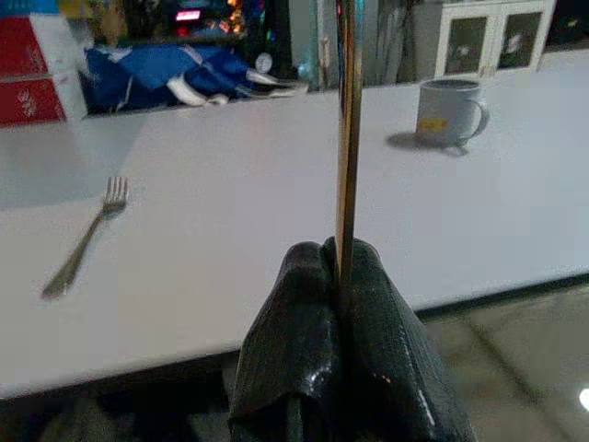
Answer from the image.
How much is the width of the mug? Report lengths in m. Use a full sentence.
The estimated width of the mug is 0.090 metres.
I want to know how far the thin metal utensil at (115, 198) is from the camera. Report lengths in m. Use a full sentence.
The depth of the thin metal utensil at (115, 198) is 0.406 metres.
